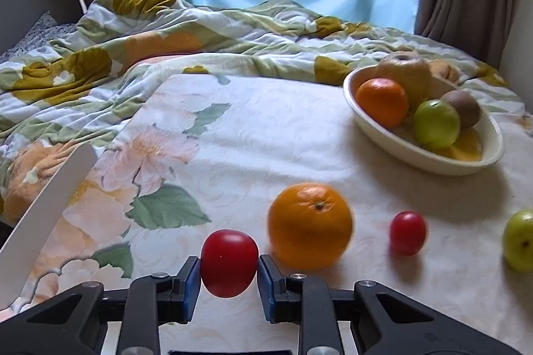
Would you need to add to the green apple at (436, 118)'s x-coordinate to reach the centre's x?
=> no
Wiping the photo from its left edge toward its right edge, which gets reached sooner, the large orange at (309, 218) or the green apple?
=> the large orange
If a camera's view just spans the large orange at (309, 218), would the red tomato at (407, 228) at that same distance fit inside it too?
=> yes
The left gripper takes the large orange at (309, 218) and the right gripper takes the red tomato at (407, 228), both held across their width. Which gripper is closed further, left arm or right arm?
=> right arm
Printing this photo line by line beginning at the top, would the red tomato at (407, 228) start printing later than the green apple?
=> yes
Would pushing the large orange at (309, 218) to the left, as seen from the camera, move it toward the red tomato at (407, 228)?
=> no
